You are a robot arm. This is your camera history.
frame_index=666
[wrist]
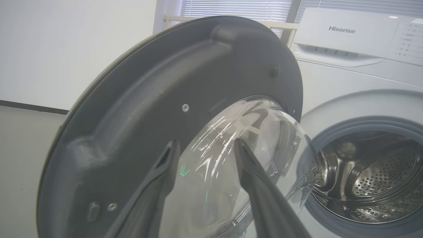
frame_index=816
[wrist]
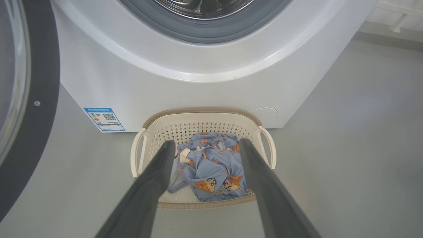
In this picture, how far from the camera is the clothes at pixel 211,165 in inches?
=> 14.4 in
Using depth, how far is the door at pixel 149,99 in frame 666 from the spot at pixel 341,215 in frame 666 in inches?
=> 22.8 in
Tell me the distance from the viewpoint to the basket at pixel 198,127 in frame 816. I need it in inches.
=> 18.0 in
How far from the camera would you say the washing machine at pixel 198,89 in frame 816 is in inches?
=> 14.5 in
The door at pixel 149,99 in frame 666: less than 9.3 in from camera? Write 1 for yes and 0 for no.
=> 1
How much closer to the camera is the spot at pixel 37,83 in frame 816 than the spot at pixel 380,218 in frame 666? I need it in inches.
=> 8.1 in
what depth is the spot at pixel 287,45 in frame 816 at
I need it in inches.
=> 12.3 in
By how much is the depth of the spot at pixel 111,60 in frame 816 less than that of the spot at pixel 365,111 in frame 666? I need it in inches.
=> 2.1 in
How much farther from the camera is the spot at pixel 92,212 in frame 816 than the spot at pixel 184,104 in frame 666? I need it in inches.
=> 9.9 in
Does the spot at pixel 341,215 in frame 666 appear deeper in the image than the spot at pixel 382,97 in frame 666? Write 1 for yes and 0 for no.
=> 1
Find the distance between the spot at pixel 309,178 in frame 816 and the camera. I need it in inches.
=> 18.4 in
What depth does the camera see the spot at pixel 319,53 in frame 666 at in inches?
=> 14.4 in
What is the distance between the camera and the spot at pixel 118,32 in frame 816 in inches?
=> 10.4 in
